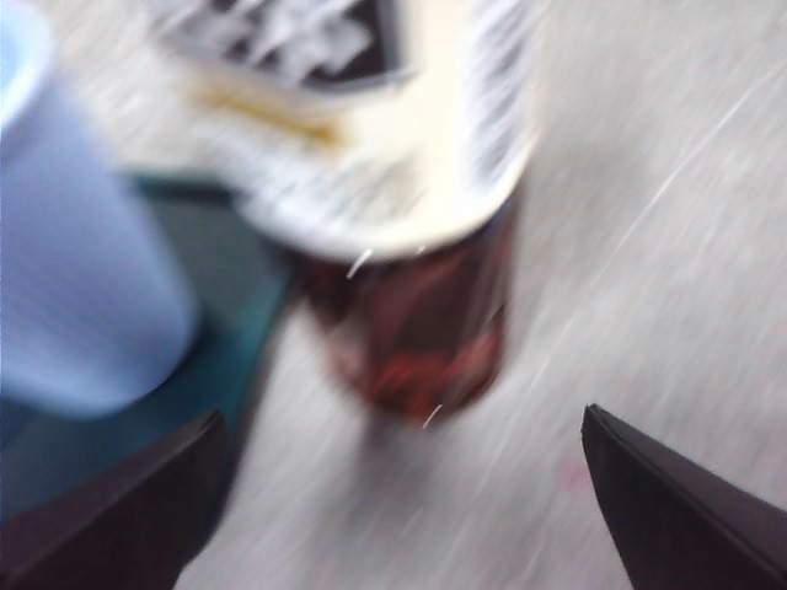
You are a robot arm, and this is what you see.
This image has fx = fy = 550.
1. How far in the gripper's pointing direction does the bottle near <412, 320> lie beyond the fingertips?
Along the tool axis, the bottle near <412, 320> sits beyond the tool tip by 0.011m.
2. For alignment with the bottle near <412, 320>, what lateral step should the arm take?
The arm's lateral step to align the jaws with the bottle near <412, 320> is 0.001m right.
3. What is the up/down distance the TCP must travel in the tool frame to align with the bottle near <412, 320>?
Aligning the fingers with the bottle near <412, 320>, as seen in the wrist camera, takes a vertical move of 0.021m up.
